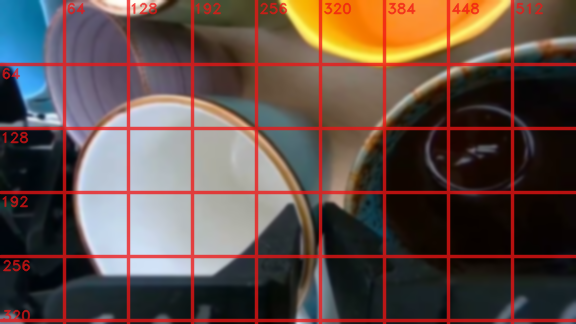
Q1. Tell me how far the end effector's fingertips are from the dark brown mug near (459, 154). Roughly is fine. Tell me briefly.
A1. 115 millimeters, roughly.

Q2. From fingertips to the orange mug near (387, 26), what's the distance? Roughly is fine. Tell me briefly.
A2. It measures 132 millimeters.

